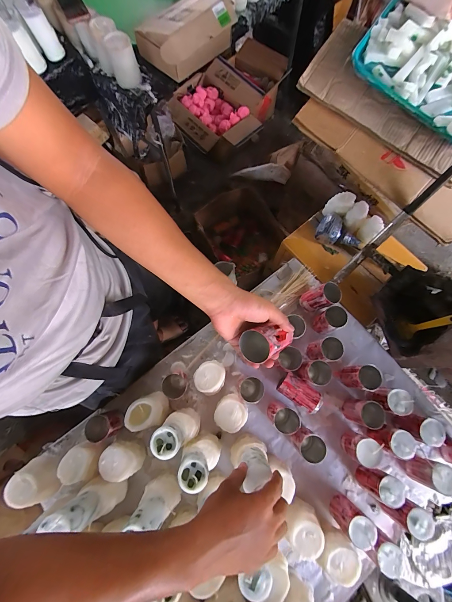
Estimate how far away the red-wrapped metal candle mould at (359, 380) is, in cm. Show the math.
Edges: (338, 377), (382, 377)
Physical span ≈ 10.1 cm
Span in the image = 382 - 338 = 44 px
Focal length ≈ 260 px
Depth = focal length × physical span / span in the image = 260 × 10.1 / 44 = 59.7 cm
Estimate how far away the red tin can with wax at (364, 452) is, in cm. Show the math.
Edges: (343, 434), (380, 463)
Physical span ≈ 10.0 cm
Span in the image = √((380 - 343)² + (463 - 434)²) = 47 px
Depth = focal length × physical span / span in the image = 260 × 10.0 / 47 = 55.3 cm
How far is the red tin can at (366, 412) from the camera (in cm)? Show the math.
Edges: (343, 403), (386, 422)
Physical span ≈ 10.5 cm
Span in the image = √((386 - 343)² + (422 - 403)²) = 47 px
Depth = focal length × physical span / span in the image = 260 × 10.5 / 47 = 58.1 cm
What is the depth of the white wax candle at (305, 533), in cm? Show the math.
Edges: (293, 499), (318, 558)
Physical span ≈ 12.6 cm
Span in the image = √((318 - 293)² + (558 - 499)²) = 64 px
Depth = focal length × physical span / span in the image = 260 × 12.6 / 64 = 51.2 cm
